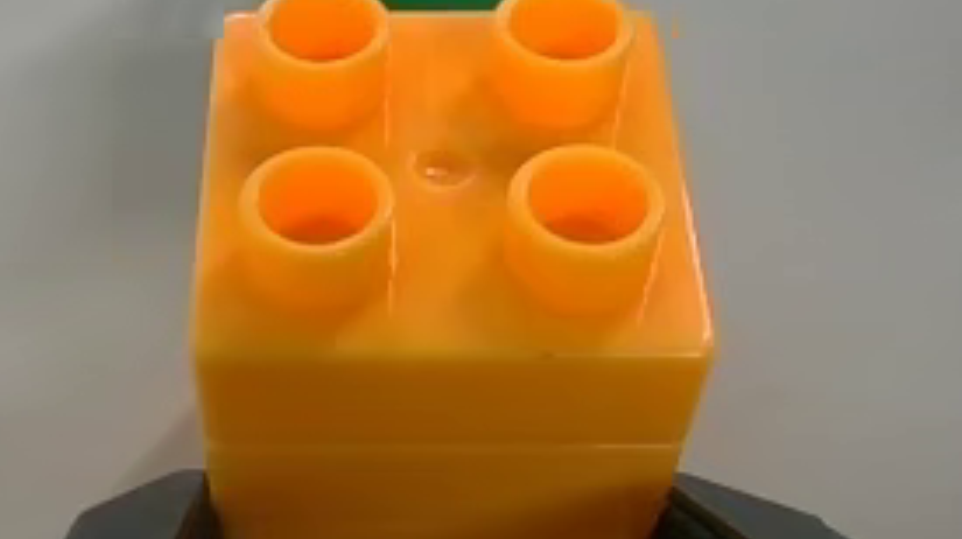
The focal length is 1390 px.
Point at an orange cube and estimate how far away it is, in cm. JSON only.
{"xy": [449, 334], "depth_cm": 8.4}
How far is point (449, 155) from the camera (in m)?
0.09
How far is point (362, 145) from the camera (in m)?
0.10
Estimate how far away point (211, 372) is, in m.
0.09
